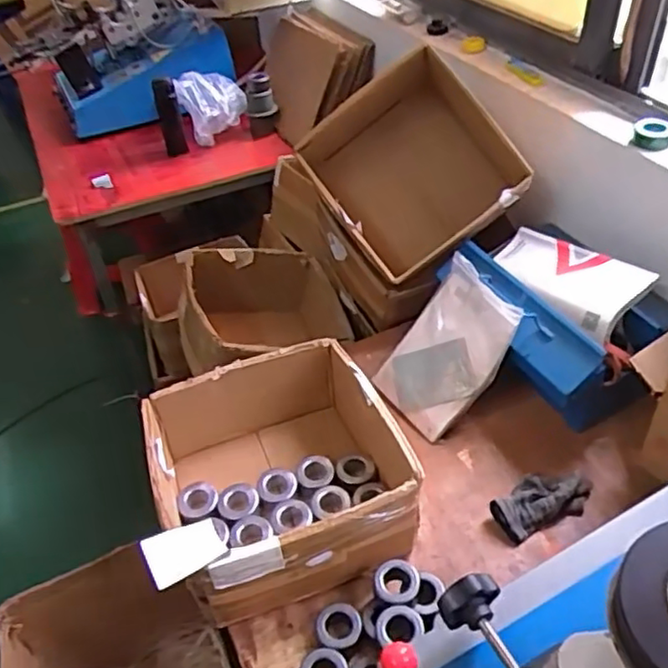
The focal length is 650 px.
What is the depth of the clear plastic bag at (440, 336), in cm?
114.4
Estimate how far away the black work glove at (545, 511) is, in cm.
100.4
